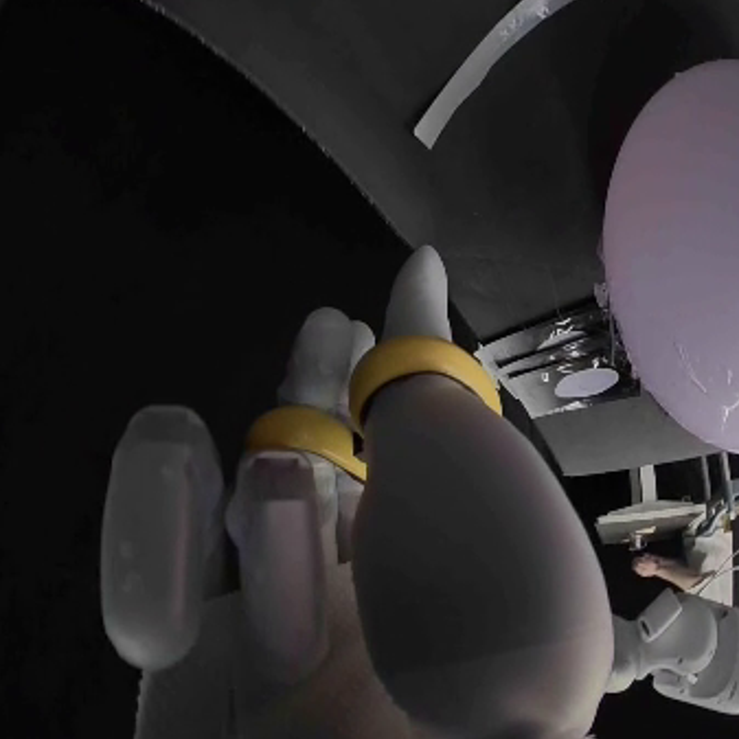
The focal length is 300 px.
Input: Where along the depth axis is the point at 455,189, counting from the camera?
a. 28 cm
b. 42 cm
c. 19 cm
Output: c
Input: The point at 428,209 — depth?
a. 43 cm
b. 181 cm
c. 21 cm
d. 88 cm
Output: c
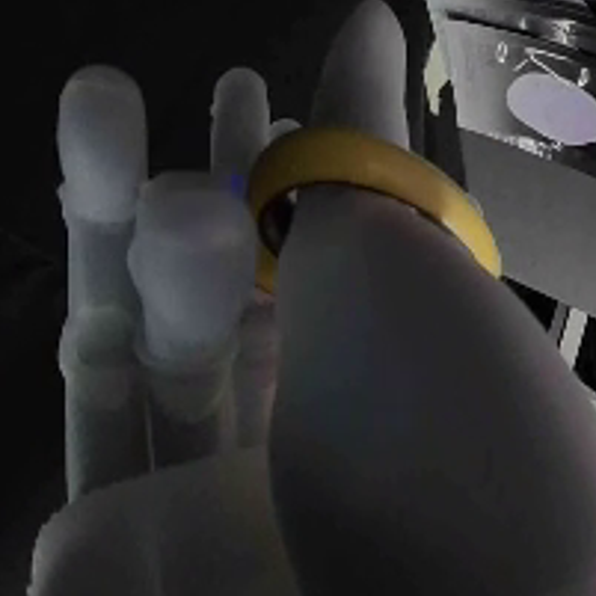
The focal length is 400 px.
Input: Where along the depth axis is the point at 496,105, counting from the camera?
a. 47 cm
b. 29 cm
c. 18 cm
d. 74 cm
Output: b
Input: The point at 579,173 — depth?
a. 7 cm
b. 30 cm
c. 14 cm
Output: b
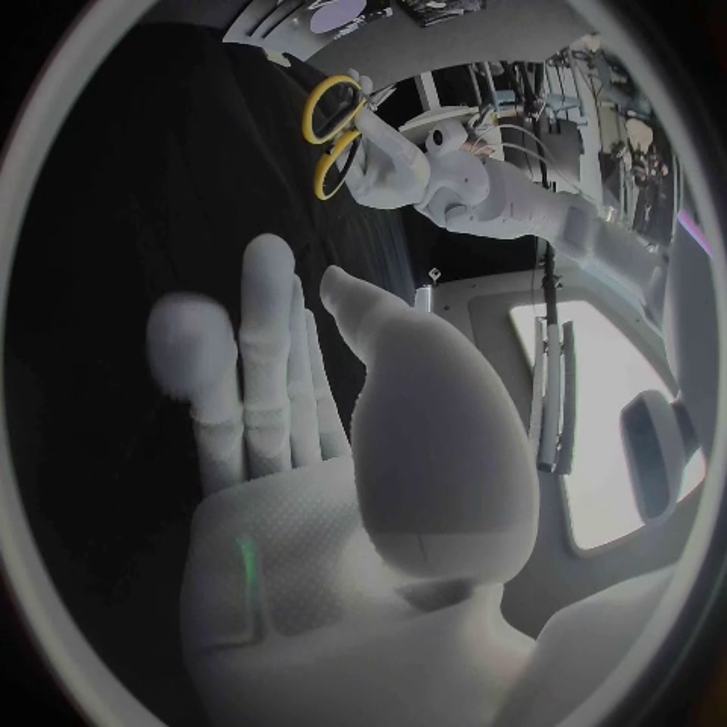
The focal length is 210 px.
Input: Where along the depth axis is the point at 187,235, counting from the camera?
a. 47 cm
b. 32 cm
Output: b
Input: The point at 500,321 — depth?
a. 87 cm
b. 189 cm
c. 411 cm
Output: b
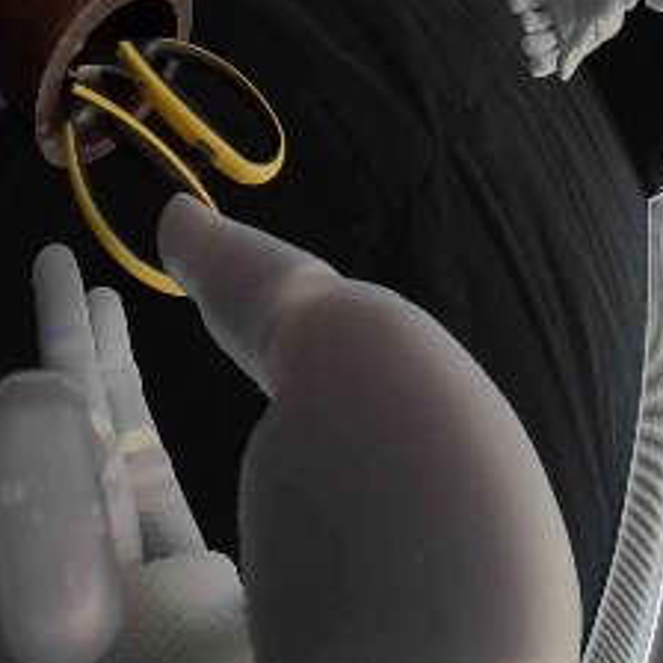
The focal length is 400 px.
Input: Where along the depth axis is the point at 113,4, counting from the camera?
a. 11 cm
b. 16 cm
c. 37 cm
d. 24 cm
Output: a
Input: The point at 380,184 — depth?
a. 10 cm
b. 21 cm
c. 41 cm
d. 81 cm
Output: d
